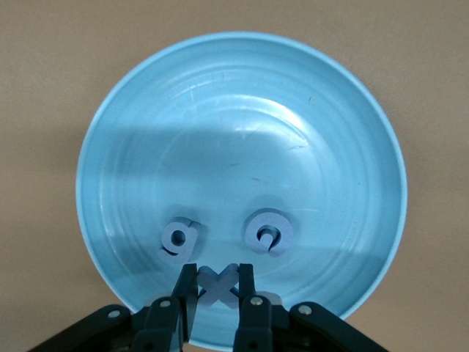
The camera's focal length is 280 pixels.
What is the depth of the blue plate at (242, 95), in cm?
16.2
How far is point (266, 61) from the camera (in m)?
0.163
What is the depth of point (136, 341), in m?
0.088
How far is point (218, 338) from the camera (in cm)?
19.1
